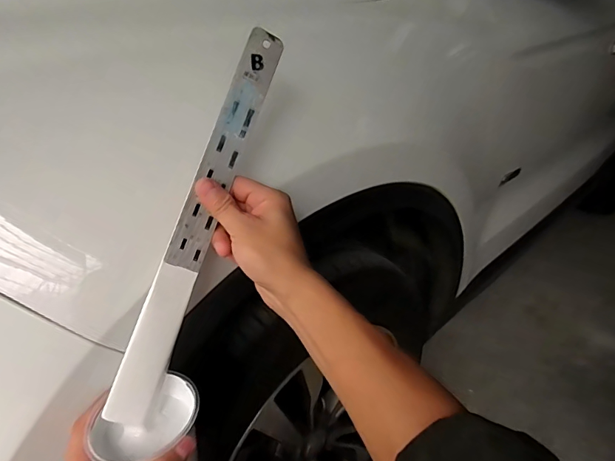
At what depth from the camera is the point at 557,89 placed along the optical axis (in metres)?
1.05

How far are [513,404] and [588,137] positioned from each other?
88.6 cm

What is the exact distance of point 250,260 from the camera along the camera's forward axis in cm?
33.5

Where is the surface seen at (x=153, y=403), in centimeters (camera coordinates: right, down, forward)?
(-12.8, 14.4, 35.2)

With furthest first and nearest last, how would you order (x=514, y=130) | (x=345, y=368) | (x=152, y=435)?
(x=514, y=130), (x=152, y=435), (x=345, y=368)

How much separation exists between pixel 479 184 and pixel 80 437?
0.80 metres

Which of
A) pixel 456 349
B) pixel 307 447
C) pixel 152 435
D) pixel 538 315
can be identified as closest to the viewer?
pixel 152 435

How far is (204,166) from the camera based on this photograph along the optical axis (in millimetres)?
355

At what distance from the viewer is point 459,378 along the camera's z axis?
4.289ft

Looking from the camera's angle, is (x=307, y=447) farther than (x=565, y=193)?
No

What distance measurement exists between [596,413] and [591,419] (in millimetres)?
38

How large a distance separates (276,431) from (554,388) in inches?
41.65

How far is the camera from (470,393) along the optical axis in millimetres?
1281

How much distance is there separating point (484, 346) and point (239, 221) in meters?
1.29

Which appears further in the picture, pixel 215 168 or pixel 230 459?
pixel 230 459

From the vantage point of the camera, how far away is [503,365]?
1.35 metres

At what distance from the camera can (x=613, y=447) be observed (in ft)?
3.69

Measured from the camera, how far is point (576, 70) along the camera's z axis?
41.84 inches

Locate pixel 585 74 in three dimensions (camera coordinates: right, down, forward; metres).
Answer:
(0.744, -0.417, 1.138)

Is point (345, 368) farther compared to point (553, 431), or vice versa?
point (553, 431)

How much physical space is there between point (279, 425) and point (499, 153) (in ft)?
2.34

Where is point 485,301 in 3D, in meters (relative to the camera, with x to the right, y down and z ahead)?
(0.635, 0.252, 1.516)

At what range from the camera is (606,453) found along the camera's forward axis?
3.637ft
